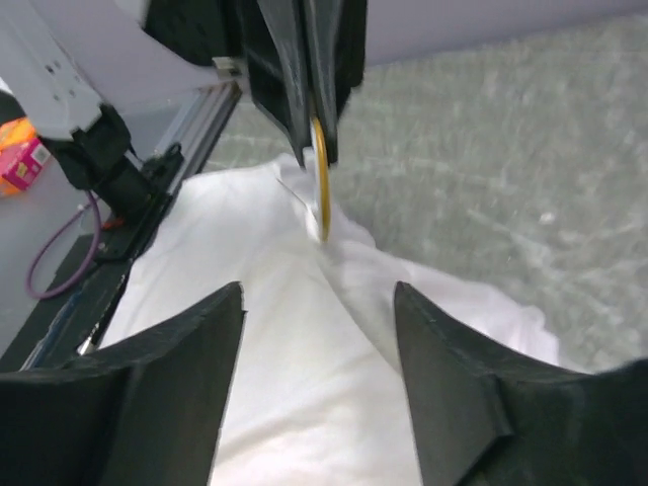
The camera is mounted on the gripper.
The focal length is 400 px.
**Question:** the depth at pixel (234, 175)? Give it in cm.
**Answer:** 54 cm

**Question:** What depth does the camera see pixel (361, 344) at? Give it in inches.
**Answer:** 13 in

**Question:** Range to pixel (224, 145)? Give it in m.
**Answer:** 0.60 m

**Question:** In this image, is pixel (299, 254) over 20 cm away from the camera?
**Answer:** Yes

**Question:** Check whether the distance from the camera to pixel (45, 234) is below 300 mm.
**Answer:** No

